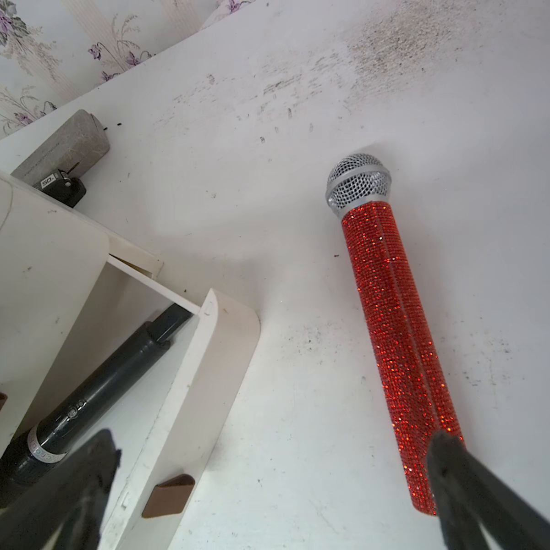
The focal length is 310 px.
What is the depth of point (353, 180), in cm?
23.3
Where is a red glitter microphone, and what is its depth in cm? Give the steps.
Pixel: (395, 342)
Edge pixels: (371, 341), (427, 325)
Apparent span = √((427 − 371)² + (341 − 325)²) = 58 px
True span ≈ 3.7 cm
Depth = focal length × true span ÷ apparent span = 310 × 3.7 ÷ 58 = 19.8 cm
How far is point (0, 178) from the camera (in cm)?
19.2
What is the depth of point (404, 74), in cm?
29.9
